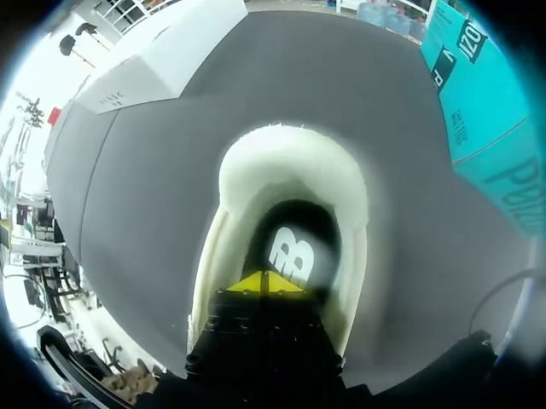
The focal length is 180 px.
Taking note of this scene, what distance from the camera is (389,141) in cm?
14.4

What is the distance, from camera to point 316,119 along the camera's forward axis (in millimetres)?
162

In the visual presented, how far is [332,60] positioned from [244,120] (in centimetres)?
14.9

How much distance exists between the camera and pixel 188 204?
176mm

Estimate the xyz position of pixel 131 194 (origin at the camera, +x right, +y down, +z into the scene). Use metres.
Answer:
(-0.188, -0.016, 0.198)

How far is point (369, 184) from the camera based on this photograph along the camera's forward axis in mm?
144

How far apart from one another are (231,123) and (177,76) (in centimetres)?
13.0

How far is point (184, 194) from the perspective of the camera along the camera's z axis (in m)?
0.178

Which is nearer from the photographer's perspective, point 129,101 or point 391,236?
point 391,236

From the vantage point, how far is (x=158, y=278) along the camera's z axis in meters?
0.174

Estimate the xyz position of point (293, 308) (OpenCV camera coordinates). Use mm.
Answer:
(12, 47, 73)

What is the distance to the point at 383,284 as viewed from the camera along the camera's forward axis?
130 millimetres

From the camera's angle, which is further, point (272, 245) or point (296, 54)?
point (296, 54)

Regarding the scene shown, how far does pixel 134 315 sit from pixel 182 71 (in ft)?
1.215

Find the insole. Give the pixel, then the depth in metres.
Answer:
(288,248), 0.108 metres

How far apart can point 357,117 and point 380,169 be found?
6.0 cm

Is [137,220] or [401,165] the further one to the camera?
[137,220]

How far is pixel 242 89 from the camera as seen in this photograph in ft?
0.601
